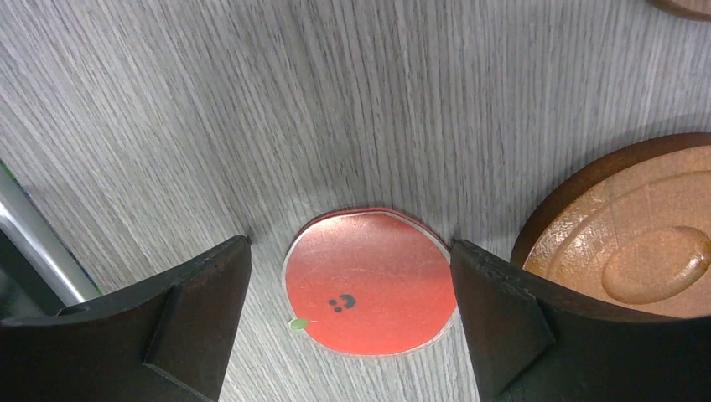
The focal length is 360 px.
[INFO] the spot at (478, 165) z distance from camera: 13.3 centimeters
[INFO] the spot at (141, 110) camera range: 12.6 centimeters
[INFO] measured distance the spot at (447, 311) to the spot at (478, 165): 7.4 centimeters
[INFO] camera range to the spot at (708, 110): 12.1 centimeters
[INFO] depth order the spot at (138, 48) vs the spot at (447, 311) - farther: the spot at (447, 311)
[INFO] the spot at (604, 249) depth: 14.0 centimeters
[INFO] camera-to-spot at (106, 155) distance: 13.4 centimeters
